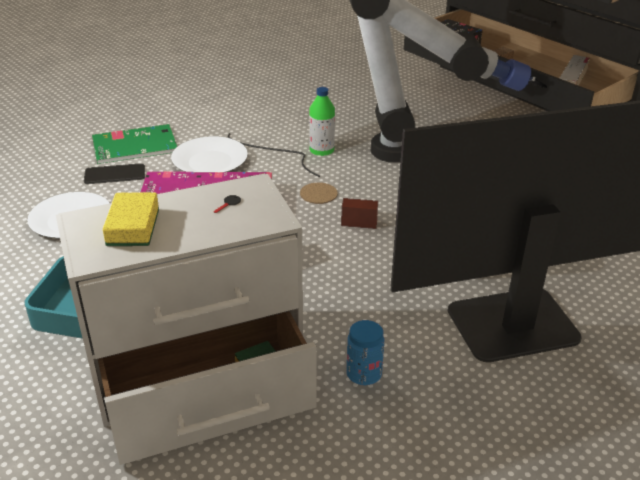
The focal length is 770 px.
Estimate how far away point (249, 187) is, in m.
1.296
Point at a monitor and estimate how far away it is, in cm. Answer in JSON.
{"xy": [516, 215], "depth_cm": 132.6}
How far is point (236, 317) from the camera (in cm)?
124.1
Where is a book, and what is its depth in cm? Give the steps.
Position in the image: (133, 143)
Endpoints: (95, 149), (174, 138)
Span in pixels = sqrt((174 - 95)**2 + (149 - 138)**2) = 80 px
Physical span ~ 20.8 cm
Distance = focal length * physical span / span in pixels = 770 * 20.8 / 80 = 200.2 cm
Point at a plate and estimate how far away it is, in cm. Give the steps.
Position in the image: (209, 154)
Endpoints: (172, 154), (246, 154)
Span in pixels = 246 - 172 = 74 px
Physical span ~ 19.0 cm
Distance = focal length * physical span / span in pixels = 770 * 19.0 / 74 = 197.7 cm
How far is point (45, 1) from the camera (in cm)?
296.6
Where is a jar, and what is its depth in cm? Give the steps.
Position in the image: (365, 352)
Endpoints: (364, 384), (366, 320)
Span in pixels = sqrt((366 - 364)**2 + (384 - 320)**2) = 64 px
Physical span ~ 11.5 cm
Distance = focal length * physical span / span in pixels = 770 * 11.5 / 64 = 138.4 cm
